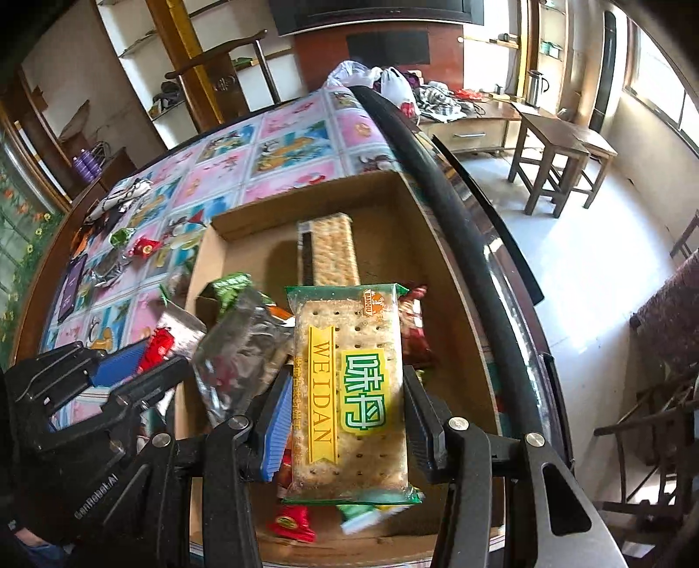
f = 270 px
From the viewpoint, the box at [445, 271] is farther than the green-edged WEIDAN cracker pack at [349, 393] by approximately 7.5 cm.
The camera's distance to the green packet at [121, 236] comes out to 33.1 cm.
The estimated depth of the silver wrapper at [240, 349] from the camera is 15.7 cm.
Between the point at [461, 301] and the point at [372, 255], the nearer to the camera turns out to be the point at [461, 301].
Measured in 3D, the distance from the green packet at [121, 236] to the box at [445, 271] is 48.8 cm.
